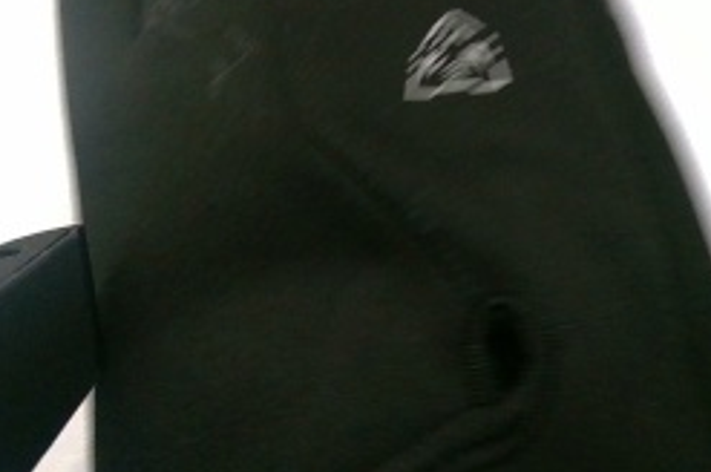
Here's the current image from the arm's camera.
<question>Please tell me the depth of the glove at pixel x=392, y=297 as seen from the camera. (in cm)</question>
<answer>9.1 cm.</answer>
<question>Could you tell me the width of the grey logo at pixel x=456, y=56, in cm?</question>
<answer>1.7 cm.</answer>
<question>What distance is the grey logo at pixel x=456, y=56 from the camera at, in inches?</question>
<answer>4.3 in.</answer>
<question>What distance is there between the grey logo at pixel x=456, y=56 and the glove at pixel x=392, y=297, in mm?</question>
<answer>47 mm.</answer>
